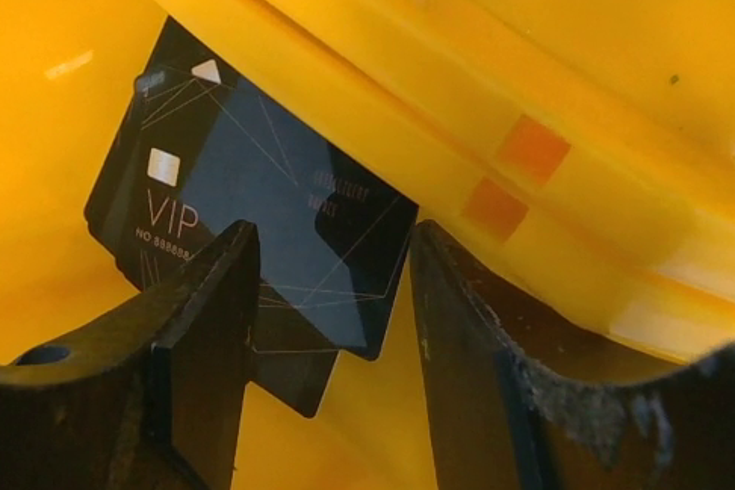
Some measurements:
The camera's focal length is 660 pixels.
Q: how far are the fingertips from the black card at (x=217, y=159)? 0.048 m
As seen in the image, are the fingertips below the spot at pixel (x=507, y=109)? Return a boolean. True
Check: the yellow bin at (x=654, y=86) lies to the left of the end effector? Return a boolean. False
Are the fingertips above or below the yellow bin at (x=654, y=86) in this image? Below
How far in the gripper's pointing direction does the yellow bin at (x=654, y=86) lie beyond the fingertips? 0.019 m
